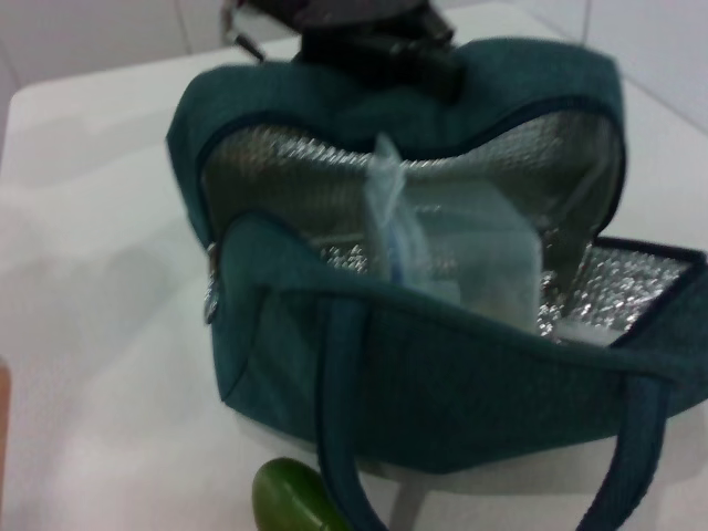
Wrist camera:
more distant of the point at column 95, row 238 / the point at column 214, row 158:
the point at column 95, row 238
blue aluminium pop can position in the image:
not in frame
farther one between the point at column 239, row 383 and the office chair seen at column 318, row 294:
not in view
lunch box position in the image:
column 465, row 249
